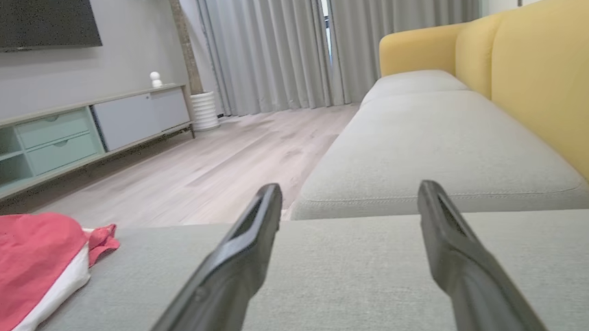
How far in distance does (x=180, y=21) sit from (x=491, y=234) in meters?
3.462

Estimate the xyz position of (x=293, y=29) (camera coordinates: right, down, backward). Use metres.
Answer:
(-0.001, -1.439, -3.623)

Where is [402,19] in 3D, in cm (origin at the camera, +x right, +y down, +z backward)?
(106.8, -145.1, -322.9)

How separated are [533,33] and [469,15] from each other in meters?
2.601

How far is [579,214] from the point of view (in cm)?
37.4

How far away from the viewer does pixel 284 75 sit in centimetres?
381.2

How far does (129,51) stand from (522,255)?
10.889 feet

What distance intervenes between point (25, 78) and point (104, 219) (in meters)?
1.262

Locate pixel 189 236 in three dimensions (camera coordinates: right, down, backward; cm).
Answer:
(-14.8, 10.2, -51.1)

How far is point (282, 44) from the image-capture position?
3710mm

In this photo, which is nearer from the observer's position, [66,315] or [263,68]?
[66,315]

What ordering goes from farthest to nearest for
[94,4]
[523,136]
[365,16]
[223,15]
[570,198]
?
[223,15]
[365,16]
[94,4]
[523,136]
[570,198]

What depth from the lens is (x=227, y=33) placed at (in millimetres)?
3866

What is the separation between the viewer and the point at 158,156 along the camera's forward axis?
2.754 meters

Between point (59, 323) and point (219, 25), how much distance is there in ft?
12.899

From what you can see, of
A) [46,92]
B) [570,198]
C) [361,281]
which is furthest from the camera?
[46,92]

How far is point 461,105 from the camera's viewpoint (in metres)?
1.095

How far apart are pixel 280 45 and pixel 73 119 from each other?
2181mm

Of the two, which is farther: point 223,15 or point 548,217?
point 223,15

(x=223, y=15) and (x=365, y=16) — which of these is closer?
(x=365, y=16)

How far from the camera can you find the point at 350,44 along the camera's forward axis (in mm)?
3478

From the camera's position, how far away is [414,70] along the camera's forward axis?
257.0 cm

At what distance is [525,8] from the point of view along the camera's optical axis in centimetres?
105.4
